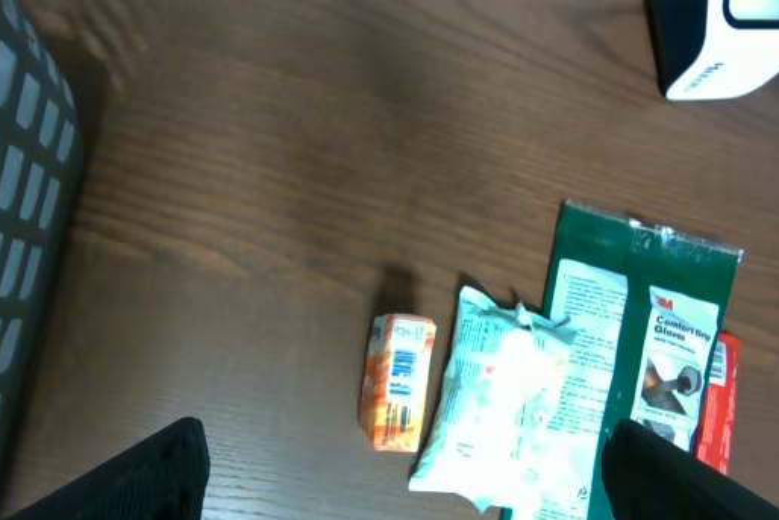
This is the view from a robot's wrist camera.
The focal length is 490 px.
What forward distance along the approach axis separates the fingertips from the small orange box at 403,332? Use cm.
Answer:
16.2 cm.
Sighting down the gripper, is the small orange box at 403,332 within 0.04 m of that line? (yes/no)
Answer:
No.
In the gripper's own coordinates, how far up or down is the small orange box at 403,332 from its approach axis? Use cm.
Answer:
7.9 cm down.
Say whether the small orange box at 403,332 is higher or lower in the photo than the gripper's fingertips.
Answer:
Higher.
